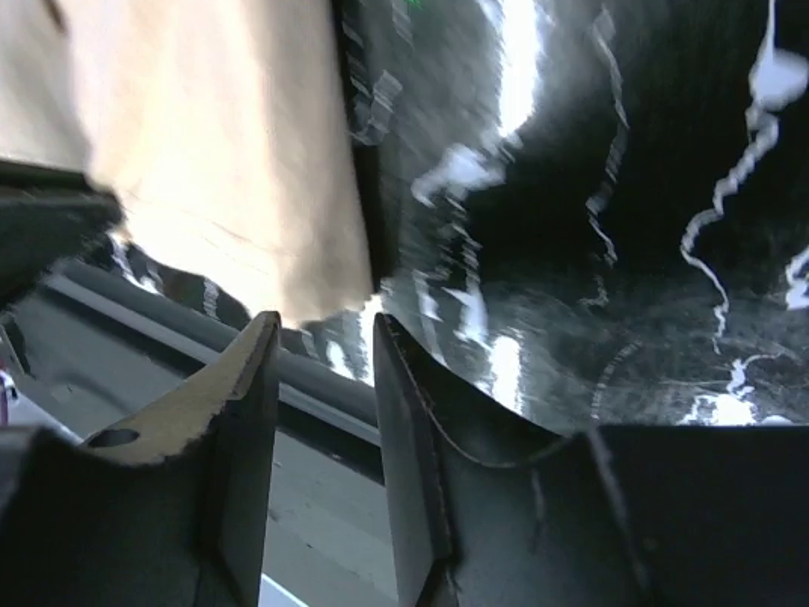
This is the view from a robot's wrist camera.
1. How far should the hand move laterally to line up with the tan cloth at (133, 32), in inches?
Roughly 2.1 in to the left.
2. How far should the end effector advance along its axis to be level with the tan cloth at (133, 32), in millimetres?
Close to 73 mm.
